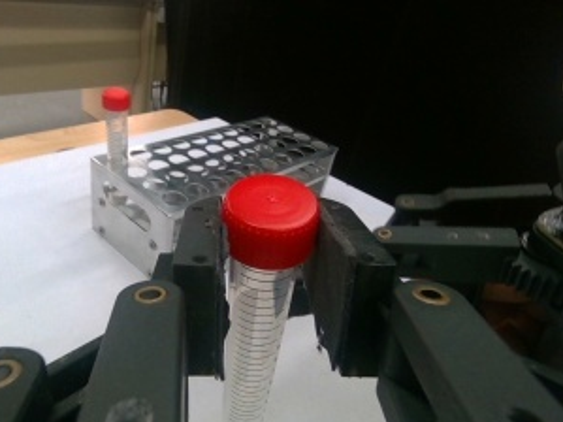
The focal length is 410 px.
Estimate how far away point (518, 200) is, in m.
0.158
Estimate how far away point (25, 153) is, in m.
0.510
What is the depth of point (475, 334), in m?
0.060
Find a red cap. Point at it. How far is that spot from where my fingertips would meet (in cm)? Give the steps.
Where the fingertips would meet: at (258, 233), depth ~ 11.2 cm
Red cap: at (270, 206), depth ~ 10.0 cm
Ahead = object depth - fingertip depth = 10.0 - 11.2 = -1.2 cm
Right of the fingertips ~ 0.2 cm
Down from the fingertips ~ -0.7 cm
Distance = sqrt(ahead**2 + right**2 + down**2) = sqrt((-1.2)**2 + 0.2**2 + (-0.7)**2) = 1.4 cm
